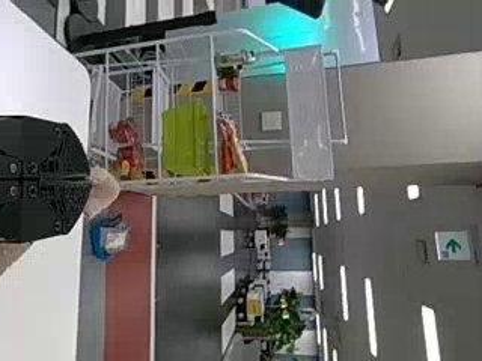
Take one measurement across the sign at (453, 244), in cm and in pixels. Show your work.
True span ≈ 21.4 cm
Opposite edges: (453, 232), (453, 259)
Span in the image = 259 − 232 = 27 px
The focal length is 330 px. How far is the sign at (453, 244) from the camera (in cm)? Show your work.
Distance from the camera = focal length × true span ÷ span in the image = 330 × 21.4 ÷ 27 = 261.6 cm
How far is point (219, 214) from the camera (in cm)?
675.7
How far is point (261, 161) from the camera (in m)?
2.139
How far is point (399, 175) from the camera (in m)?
2.167
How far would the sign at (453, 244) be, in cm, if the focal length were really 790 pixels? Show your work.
Distance from the camera = focal length × true span ÷ span in the image = 790 × 21.4 ÷ 27 = 626.1 cm
